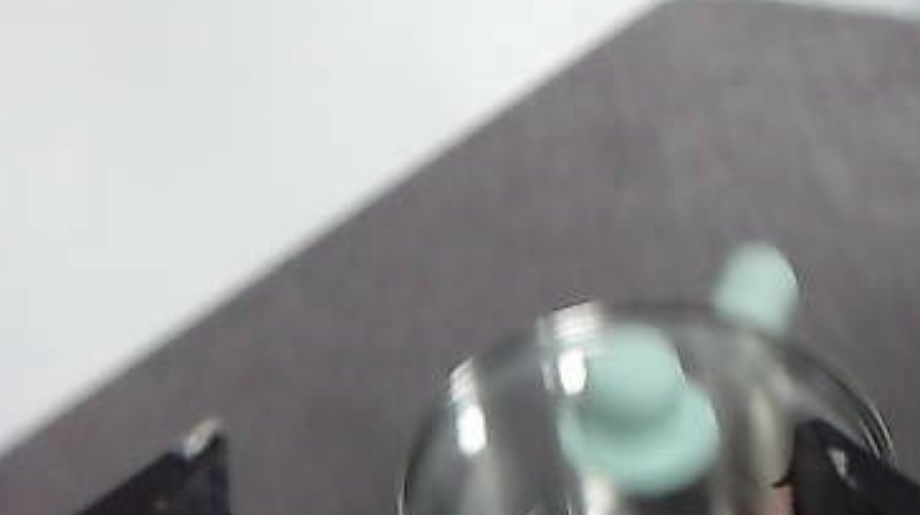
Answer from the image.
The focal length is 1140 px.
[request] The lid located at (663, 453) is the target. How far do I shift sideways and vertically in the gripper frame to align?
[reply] 0.045m to the right / 0.129m down.
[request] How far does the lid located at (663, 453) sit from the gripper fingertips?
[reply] 0.239m.
